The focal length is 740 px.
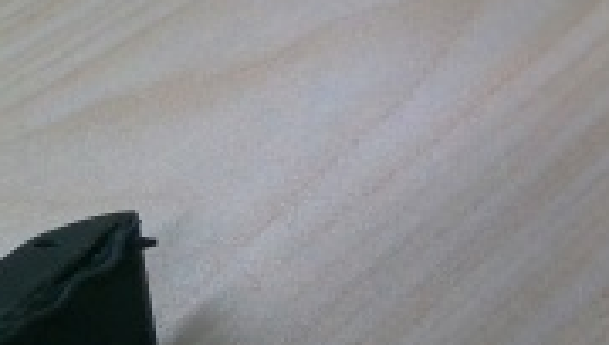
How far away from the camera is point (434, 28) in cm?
12.3

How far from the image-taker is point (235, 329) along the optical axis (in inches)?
4.13

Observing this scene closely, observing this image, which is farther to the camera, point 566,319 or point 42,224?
point 42,224

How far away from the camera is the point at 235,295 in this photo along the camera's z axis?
0.351 ft

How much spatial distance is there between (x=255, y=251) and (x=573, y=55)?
0.060 meters

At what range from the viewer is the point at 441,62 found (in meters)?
0.120

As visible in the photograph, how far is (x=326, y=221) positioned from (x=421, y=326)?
0.070 feet

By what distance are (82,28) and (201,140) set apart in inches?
1.25

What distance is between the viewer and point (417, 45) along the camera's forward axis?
122mm

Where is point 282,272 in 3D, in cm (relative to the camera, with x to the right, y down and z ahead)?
(-0.3, 1.4, 10.7)

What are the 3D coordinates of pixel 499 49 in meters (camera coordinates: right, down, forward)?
(0.032, -0.021, 0.119)

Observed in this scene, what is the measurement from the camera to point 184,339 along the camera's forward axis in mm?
106

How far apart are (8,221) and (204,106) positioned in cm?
3.3

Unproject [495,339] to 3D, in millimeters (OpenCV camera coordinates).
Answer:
(26, 23, 97)

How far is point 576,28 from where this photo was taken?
0.119 metres

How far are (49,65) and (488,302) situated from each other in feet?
0.269

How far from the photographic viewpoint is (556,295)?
0.324 ft

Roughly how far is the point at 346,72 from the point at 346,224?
2.7 centimetres

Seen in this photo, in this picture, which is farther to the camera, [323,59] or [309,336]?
[323,59]

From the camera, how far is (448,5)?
0.409ft

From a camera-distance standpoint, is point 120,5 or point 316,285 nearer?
point 316,285
